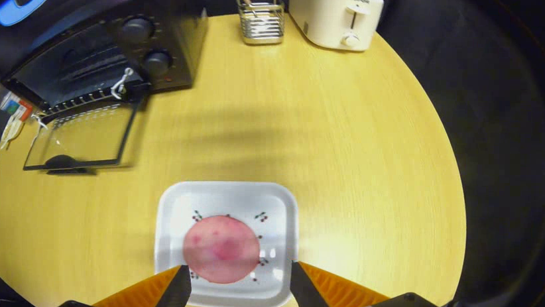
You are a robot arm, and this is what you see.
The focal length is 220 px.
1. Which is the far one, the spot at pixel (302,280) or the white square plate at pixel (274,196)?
white square plate at pixel (274,196)
